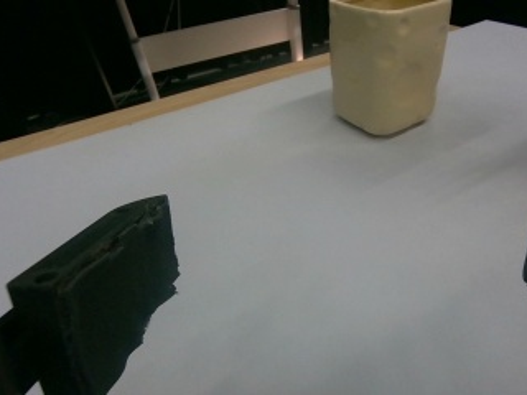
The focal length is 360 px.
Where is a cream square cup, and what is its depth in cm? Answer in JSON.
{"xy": [387, 32], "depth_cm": 27.1}
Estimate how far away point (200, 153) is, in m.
0.333
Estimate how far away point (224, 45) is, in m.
1.691
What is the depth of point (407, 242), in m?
0.236
